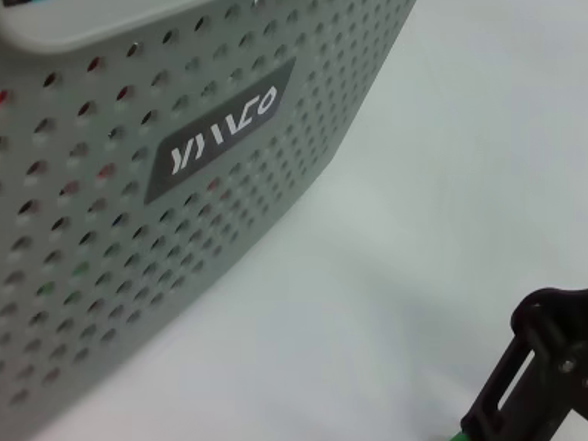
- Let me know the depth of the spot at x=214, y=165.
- around 23.6 centimeters
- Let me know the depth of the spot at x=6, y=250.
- around 17.7 centimeters
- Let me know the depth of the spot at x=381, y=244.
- around 37.3 centimeters
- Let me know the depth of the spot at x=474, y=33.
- around 54.3 centimeters
